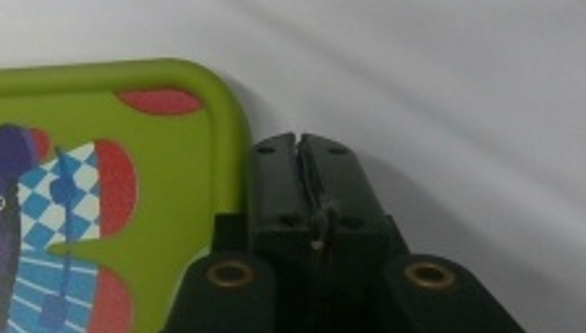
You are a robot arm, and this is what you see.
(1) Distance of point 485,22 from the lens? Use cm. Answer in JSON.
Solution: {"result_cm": 12.5}
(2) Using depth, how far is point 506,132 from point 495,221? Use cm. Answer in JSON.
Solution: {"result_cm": 1.8}
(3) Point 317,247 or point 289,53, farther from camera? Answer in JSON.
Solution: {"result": "point 289,53"}
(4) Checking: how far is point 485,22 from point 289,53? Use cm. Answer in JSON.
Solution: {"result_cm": 4.2}
